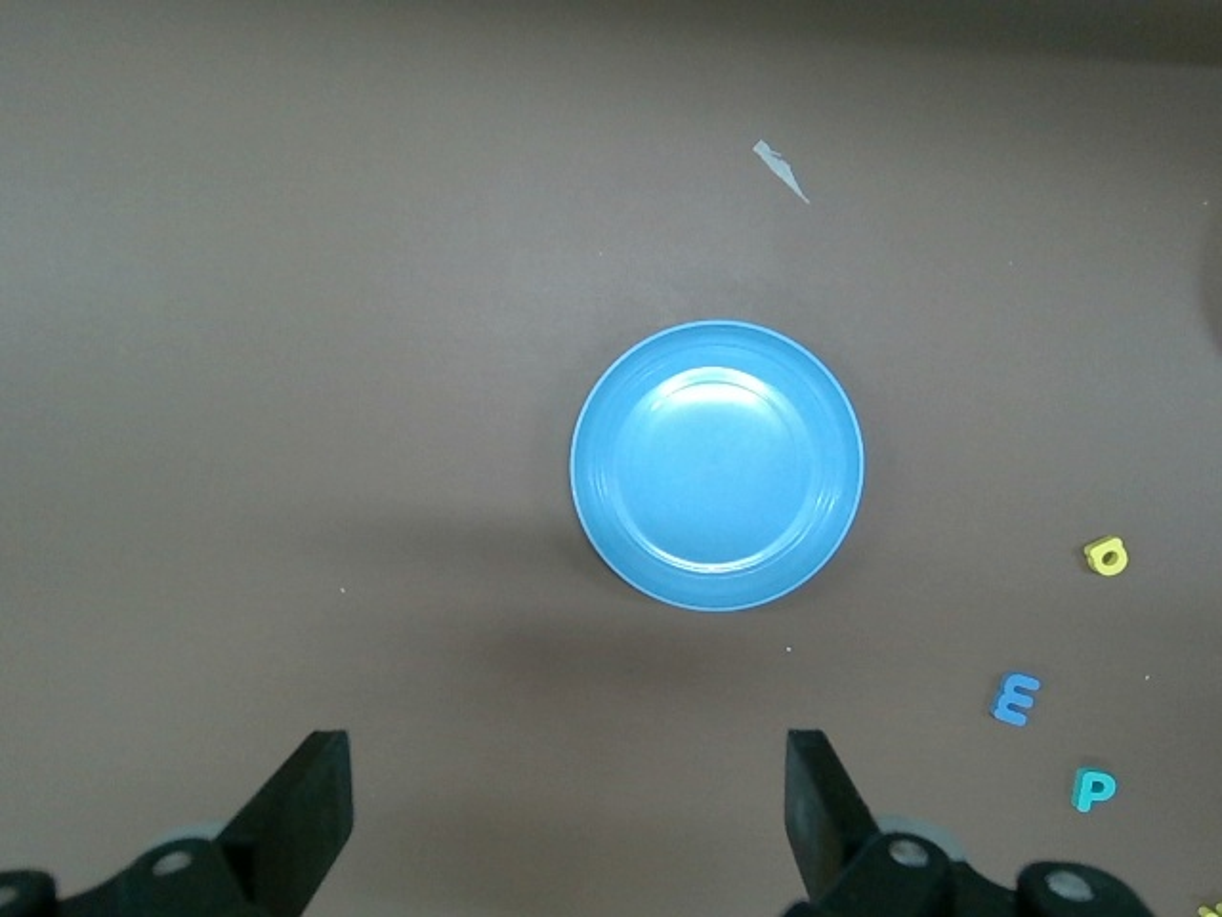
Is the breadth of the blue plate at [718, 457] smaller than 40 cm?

yes

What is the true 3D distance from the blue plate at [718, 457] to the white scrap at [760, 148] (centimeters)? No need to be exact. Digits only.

21

